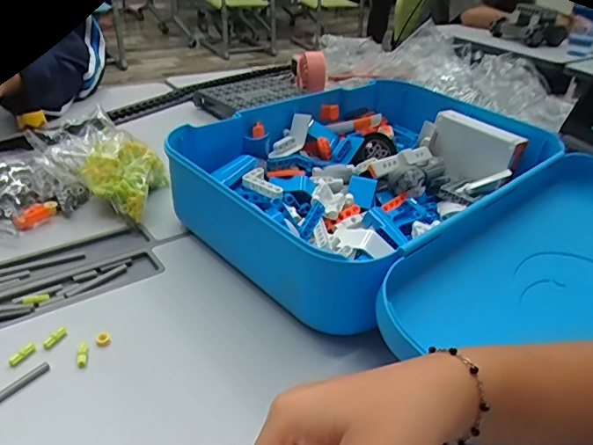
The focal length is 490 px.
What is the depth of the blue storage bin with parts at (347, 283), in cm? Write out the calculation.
Edge pixels: (163, 146), (564, 146)
Real span ~ 45.1 cm
Span in pixels = 564 - 163 = 401 px
Depth = focal length * real span / span in pixels = 490 * 45.1 / 401 = 55.1 cm
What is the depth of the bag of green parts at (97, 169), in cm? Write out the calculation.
Edge pixels: (28, 131), (141, 222)
Real span ~ 16.0 cm
Span in pixels = sqrt((141 - 28)**2 + (222 - 131)**2) = 145 px
Depth = focal length * real span / span in pixels = 490 * 16.0 / 145 = 54.1 cm
